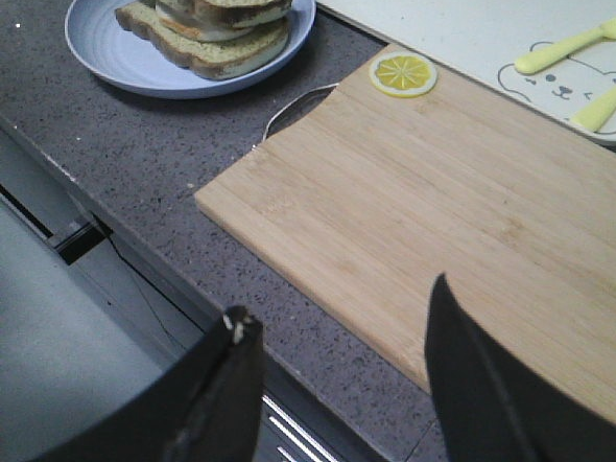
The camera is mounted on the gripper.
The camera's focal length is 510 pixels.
Tell me whether the plate @ x=123, y=60 or the lemon slice @ x=404, y=74 is closer to the end effector's fingertips.
the lemon slice
Tell me whether the wooden cutting board @ x=383, y=192 or the bread @ x=231, y=59 is closer to the end effector's fingertips.
the wooden cutting board
